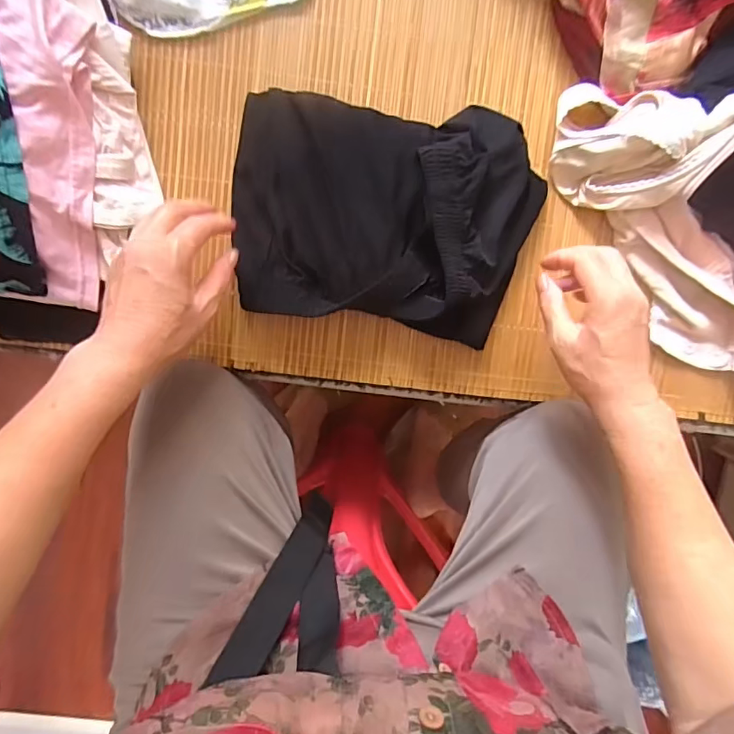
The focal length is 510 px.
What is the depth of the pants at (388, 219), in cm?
45.1
